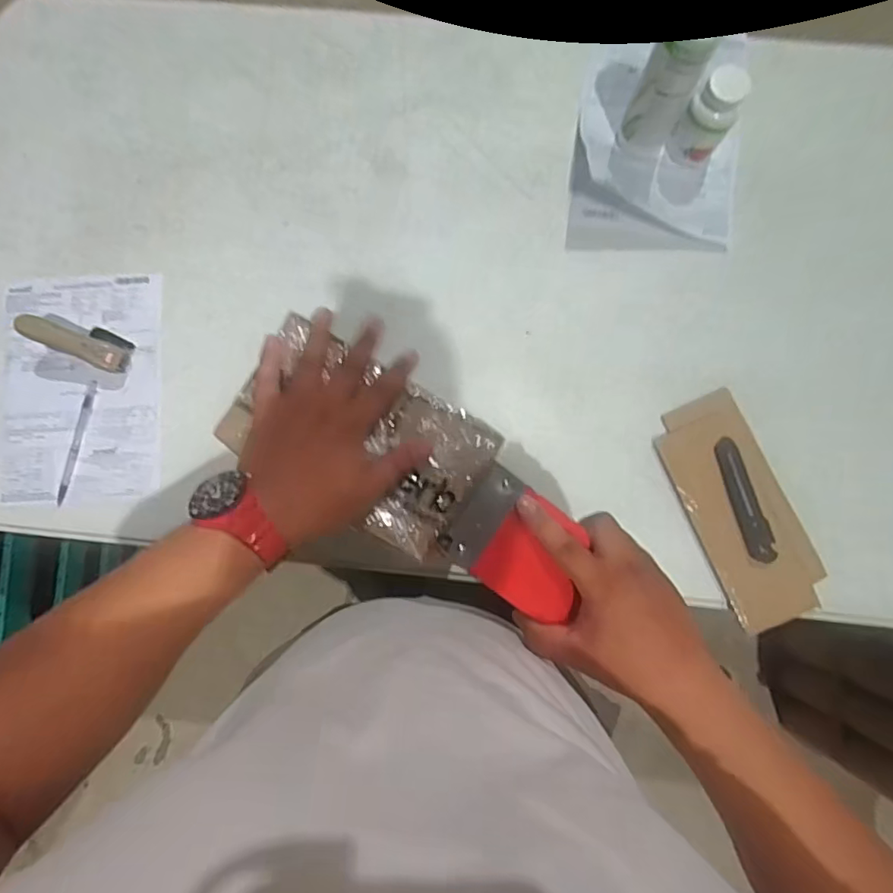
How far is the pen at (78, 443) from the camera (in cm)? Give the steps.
Opposite edges: (94, 382), (58, 506)
True size across the line of sight ≈ 16.4 cm
Apparent size = sqrt((94 - 58)^2 + (506 - 382)^2) = 129 px
Focal length ≈ 550 px
Distance from the camera = focal length * true size / apparent size = 550 * 16.4 / 129 = 69.9 cm
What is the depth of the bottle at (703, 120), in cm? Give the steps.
Opposite edges: (738, 65), (681, 164)
True size across the line of sight ≈ 13.8 cm
Apparent size = sqrt((738 - 681)^2 + (164 - 65)^2) = 114 px
Distance from the camera = focal length * true size / apparent size = 550 * 13.8 / 114 = 66.6 cm
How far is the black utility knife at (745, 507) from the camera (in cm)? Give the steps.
Opposite edges: (720, 438), (768, 564)
True size across the line of sight ≈ 15.8 cm
Apparent size = sqrt((768 - 720)^2 + (564 - 438)^2) = 135 px
Distance from the camera = focal length * true size / apparent size = 550 * 15.8 / 135 = 64.4 cm
